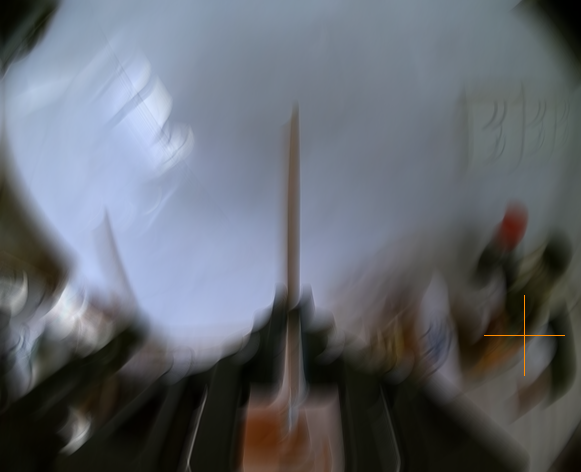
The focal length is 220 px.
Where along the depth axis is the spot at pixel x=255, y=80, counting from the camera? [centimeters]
Approximately 12.9 centimeters.

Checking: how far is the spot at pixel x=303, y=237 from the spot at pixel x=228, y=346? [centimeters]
Approximately 32.5 centimeters.

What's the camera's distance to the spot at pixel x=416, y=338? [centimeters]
Approximately 20.4 centimeters.

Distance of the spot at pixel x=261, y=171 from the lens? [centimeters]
Approximately 18.1 centimeters.

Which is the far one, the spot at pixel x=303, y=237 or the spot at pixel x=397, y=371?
The spot at pixel x=303, y=237.

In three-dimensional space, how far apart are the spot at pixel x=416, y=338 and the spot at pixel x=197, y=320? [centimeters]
Approximately 35.3 centimeters.

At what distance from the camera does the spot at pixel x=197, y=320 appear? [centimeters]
Approximately 37.2 centimeters.

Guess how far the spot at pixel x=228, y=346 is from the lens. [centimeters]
Approximately 42.3 centimeters.

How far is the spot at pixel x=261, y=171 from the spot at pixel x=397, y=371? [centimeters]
Approximately 17.2 centimeters.

